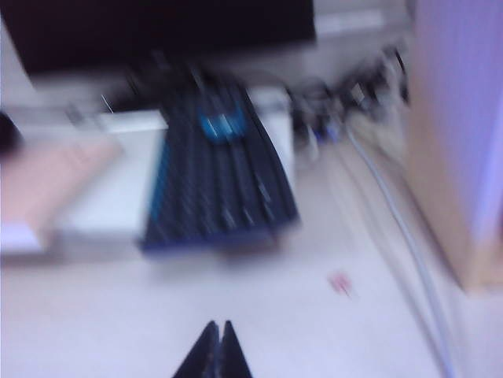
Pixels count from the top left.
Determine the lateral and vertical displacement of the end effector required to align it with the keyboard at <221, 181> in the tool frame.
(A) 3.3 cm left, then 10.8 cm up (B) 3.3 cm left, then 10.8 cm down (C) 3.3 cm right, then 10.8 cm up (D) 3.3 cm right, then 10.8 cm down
B
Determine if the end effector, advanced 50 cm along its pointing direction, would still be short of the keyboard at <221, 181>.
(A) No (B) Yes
A
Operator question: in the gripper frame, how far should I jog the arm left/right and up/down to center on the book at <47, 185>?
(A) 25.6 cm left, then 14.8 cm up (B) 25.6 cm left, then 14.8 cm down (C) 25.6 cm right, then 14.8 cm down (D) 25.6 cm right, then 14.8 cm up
B
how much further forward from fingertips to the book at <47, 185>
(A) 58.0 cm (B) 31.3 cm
B
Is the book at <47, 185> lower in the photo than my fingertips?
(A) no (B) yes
A
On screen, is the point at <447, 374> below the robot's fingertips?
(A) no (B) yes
B
